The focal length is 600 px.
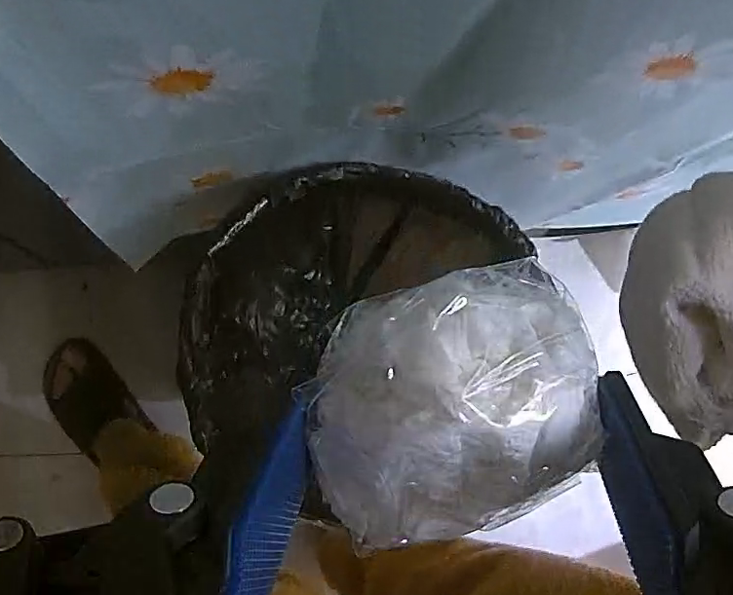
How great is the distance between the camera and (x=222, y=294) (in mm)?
385

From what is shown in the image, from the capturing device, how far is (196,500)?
82mm

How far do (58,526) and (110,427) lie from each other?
0.199m

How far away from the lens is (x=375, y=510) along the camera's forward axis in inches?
3.92

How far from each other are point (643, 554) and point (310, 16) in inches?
6.18

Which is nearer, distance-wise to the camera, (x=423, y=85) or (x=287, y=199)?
(x=423, y=85)

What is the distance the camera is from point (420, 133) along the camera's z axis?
0.291 meters

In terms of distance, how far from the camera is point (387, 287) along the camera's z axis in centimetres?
49.6

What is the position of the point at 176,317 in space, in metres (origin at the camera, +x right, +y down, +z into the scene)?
(-0.278, 0.034, 0.852)

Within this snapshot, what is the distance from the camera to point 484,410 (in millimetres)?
93

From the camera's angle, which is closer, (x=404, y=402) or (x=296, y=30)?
(x=404, y=402)

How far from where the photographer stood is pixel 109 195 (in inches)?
11.96

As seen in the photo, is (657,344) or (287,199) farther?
(287,199)

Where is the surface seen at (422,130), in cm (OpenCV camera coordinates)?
(2.7, -8.2, 28.7)

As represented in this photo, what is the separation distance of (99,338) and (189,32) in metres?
0.755

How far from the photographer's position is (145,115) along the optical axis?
0.714ft

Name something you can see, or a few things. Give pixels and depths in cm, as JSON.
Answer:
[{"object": "bin", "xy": [259, 287], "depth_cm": 44.5}, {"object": "towel", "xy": [718, 267], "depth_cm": 12.3}]

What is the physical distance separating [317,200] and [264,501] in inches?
12.58
